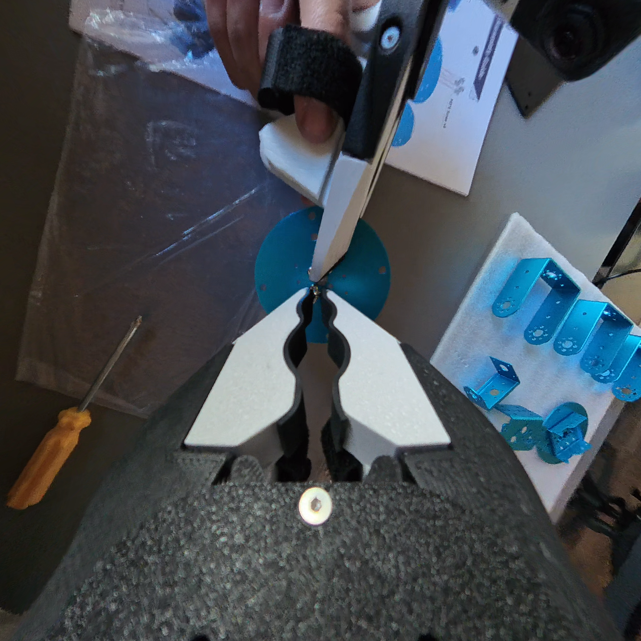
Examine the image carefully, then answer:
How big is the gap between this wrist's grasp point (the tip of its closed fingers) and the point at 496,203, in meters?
0.21

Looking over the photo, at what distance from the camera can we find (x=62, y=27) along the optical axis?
0.15 m

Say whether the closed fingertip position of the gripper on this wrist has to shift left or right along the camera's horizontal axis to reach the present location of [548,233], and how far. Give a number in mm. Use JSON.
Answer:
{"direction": "right", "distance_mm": 231}

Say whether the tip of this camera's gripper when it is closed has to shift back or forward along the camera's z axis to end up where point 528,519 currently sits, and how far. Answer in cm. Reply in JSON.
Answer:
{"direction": "back", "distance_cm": 10.1}

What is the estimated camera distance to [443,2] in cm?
10.8

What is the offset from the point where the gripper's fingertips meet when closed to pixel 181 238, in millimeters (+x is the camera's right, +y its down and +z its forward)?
(-93, -40, 31)

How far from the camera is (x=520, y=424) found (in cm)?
26.6

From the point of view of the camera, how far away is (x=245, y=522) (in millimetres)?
47

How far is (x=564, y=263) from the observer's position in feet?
0.92

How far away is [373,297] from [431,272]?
112mm

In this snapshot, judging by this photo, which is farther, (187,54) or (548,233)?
(548,233)

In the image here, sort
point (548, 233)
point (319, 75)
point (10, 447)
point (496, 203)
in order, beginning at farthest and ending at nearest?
1. point (548, 233)
2. point (496, 203)
3. point (10, 447)
4. point (319, 75)

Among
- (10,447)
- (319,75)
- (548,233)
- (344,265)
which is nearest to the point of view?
(319,75)

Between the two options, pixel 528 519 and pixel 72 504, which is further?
pixel 72 504

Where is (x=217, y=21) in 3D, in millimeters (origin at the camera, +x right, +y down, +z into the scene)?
(-50, -144, 129)

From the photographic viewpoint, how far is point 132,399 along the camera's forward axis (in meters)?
0.19

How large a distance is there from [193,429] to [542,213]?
0.34 m

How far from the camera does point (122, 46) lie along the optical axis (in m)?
0.16

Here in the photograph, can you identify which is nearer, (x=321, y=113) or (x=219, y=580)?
(x=219, y=580)

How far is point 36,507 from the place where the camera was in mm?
187

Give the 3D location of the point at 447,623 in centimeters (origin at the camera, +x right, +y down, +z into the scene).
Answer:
(1.8, 4.2, 3.8)

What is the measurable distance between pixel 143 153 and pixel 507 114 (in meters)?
0.29

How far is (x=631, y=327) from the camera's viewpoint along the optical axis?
0.29 meters

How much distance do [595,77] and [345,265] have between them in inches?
12.84

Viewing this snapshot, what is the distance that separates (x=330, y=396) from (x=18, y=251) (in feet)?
0.75

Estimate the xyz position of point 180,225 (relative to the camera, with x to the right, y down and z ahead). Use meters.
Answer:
(-0.094, -0.064, 0.181)

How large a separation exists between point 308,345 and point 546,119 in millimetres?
298
